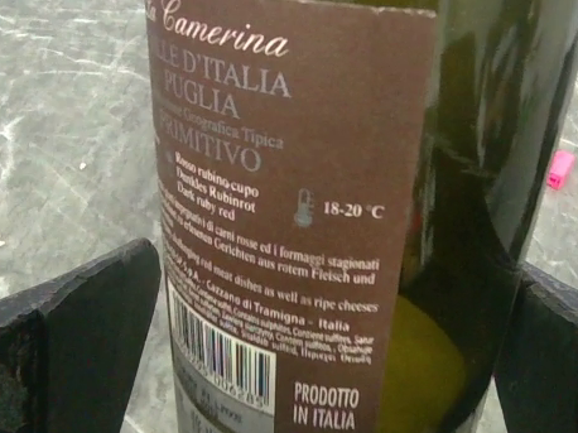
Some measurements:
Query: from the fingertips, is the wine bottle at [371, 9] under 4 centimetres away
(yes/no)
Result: No
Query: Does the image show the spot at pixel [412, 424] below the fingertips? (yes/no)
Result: Yes
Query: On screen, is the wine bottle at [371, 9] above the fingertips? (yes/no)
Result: Yes
